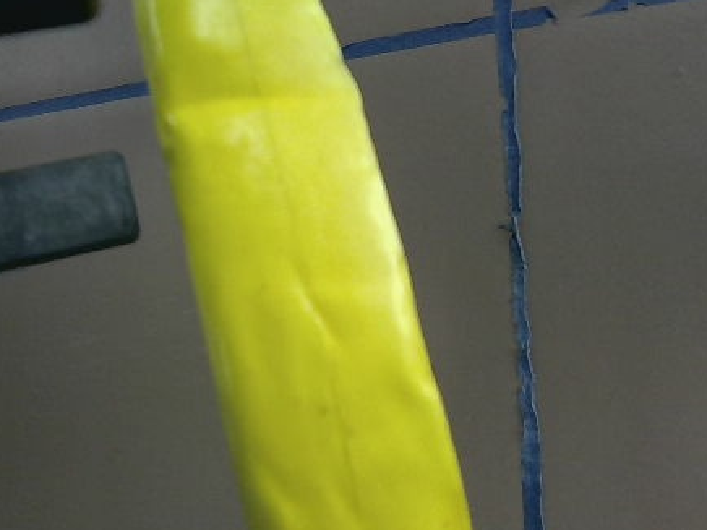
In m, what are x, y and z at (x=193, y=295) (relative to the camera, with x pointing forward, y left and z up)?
(0.453, 0.097, -0.019)

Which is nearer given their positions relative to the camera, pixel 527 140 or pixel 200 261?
pixel 200 261

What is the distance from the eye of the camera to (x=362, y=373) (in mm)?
131

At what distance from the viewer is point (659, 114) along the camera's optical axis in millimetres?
370

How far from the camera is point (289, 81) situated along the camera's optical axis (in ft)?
0.45

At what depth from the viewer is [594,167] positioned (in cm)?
37.8

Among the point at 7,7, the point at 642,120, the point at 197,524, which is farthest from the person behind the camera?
the point at 197,524

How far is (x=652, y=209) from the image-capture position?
0.37 meters

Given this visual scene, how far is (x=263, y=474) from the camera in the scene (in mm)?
128

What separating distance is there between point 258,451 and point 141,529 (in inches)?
14.34

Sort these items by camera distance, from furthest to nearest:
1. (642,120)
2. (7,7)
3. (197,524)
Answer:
1. (197,524)
2. (642,120)
3. (7,7)

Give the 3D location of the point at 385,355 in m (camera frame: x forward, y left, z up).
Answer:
(0.132, -0.005, -0.016)

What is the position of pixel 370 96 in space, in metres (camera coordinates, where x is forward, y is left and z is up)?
(0.423, -0.010, 0.096)

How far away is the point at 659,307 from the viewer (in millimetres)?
364

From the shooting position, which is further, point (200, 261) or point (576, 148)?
point (576, 148)

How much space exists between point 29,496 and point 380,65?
1.154 ft

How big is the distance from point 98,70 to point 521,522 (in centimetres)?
38.0

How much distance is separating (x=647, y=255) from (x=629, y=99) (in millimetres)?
77

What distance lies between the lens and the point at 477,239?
1.296ft

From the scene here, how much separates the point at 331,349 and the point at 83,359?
1.282 feet

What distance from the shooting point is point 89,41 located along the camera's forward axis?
50.0 centimetres

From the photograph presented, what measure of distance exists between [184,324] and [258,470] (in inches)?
13.27

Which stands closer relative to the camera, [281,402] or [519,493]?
[281,402]
